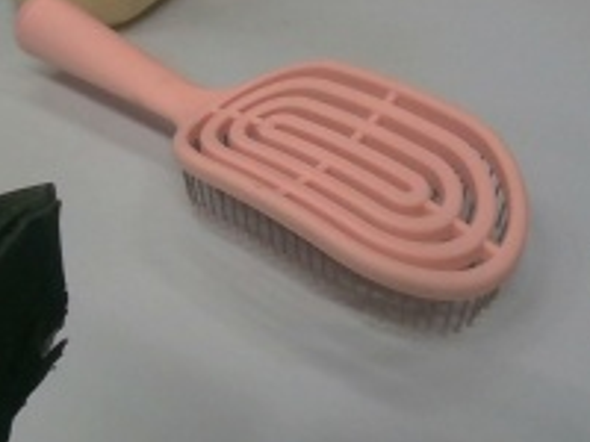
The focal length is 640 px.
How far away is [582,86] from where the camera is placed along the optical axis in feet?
0.92

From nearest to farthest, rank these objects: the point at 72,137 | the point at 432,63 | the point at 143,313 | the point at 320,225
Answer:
the point at 320,225 → the point at 143,313 → the point at 72,137 → the point at 432,63

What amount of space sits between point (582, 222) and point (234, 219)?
0.12 m

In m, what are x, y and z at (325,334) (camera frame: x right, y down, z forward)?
(0.009, 0.033, 0.191)

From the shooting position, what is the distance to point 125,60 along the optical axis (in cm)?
24.9

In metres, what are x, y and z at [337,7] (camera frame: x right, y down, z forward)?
(0.022, -0.113, 0.334)

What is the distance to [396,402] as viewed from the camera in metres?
0.18

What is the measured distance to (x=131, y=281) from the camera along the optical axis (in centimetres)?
20.5

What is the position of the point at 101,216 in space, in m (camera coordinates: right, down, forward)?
(-0.069, -0.002, 0.225)

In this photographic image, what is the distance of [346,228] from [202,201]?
0.07 meters

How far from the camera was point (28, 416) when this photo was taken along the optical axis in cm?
17.3

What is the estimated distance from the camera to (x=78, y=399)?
17.6cm

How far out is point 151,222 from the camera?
22.4 centimetres

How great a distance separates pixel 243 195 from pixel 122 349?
0.187ft

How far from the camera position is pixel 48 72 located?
0.958 ft

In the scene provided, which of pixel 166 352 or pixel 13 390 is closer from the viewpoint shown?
pixel 13 390

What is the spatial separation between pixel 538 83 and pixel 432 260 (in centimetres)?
14.9

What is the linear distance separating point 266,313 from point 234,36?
0.17m

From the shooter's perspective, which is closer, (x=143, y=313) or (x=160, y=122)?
(x=143, y=313)

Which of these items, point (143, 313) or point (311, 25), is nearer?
point (143, 313)

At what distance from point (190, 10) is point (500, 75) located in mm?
161

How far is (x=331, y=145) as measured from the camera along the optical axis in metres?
0.20

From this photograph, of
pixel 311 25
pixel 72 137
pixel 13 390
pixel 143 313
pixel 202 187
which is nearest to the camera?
pixel 13 390
